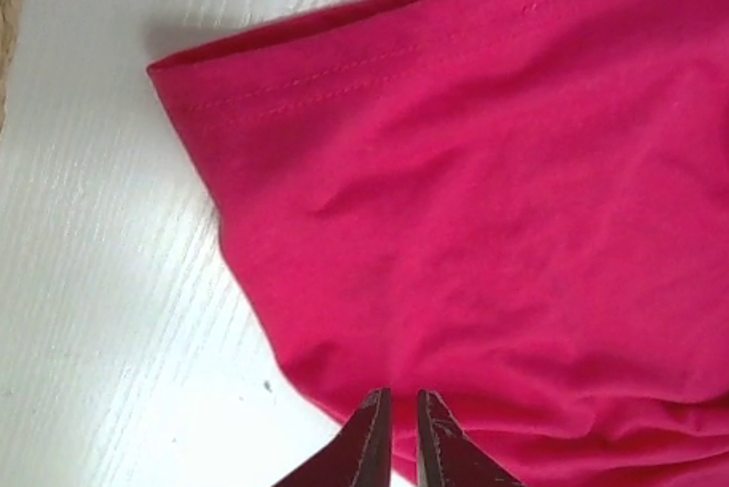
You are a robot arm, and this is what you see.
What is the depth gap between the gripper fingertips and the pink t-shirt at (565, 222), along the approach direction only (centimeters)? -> 12.4 centimeters
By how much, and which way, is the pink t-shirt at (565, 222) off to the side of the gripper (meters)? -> right by 0.070 meters
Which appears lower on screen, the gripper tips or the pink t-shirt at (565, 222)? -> the gripper tips
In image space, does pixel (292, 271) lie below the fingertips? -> no
